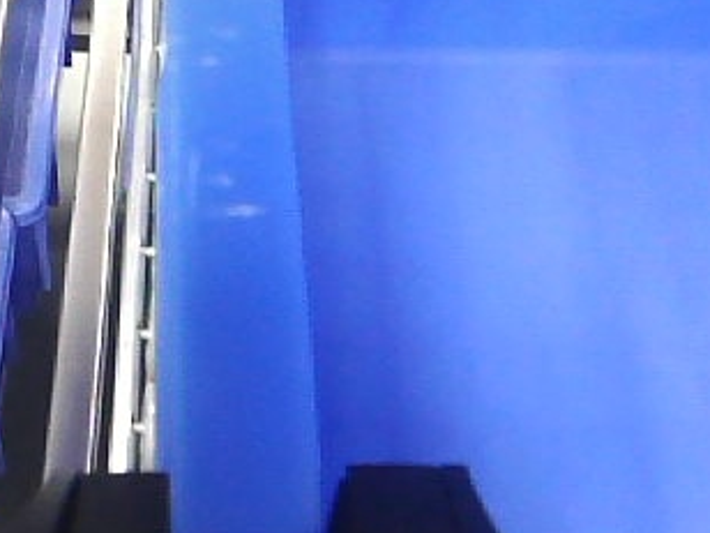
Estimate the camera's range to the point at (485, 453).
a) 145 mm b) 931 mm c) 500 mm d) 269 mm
d)
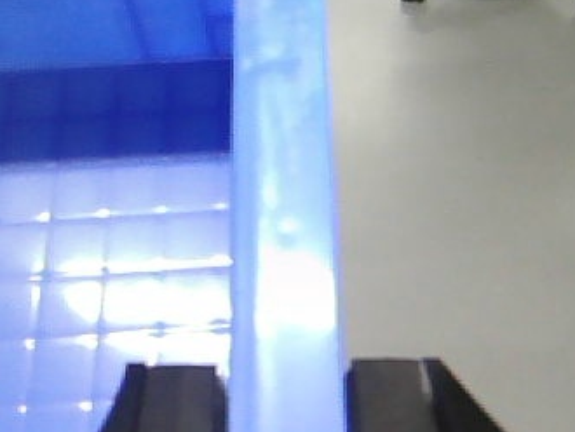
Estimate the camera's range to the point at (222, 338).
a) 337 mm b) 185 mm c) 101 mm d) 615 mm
a)
